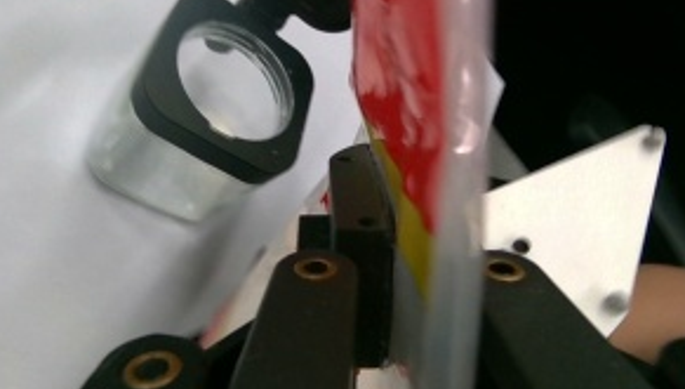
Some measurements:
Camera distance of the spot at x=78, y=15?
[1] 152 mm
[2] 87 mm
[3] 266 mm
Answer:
[3] 266 mm
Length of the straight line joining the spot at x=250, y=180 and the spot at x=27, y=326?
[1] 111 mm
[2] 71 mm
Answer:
[1] 111 mm
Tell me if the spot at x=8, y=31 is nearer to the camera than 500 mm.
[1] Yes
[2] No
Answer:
[1] Yes
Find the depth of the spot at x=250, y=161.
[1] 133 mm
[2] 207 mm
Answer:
[2] 207 mm
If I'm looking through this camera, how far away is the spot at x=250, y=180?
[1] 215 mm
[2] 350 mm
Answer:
[1] 215 mm
